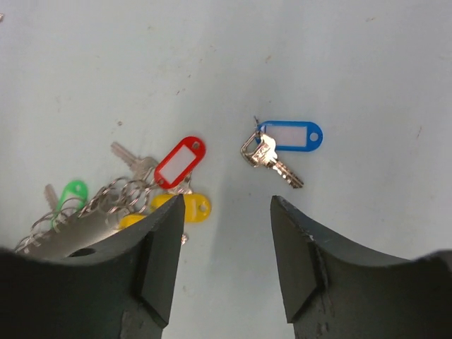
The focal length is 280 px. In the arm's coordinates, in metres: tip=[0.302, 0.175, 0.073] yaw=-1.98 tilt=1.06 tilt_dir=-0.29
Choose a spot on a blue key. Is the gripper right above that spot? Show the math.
Blue key: at (286, 136)
Where the gripper would land: (245, 206)
Error right in the picture ≈ 0.032 m
Error up in the picture ≈ 0.051 m
Picture right, in the arm's axes = (cos(yaw), sin(yaw)) = (cos(-1.98), sin(-1.98)) = (-0.398, -0.917)
Picture up, in the arm's axes = (-sin(yaw), cos(yaw)) = (0.917, -0.398)
Move = error right × picture right + error up × picture up = 0.032 × (-0.398, -0.917) + 0.051 × (0.917, -0.398) = (0.034, -0.050) m
New position = tip + move = (0.302, 0.175) + (0.034, -0.050) = (0.336, 0.125) m
Distance to move = √(0.034² + (-0.050)²) = 0.060 m
Lined up (within 0.02 m)? 0.060 ≥ 0.02, so no
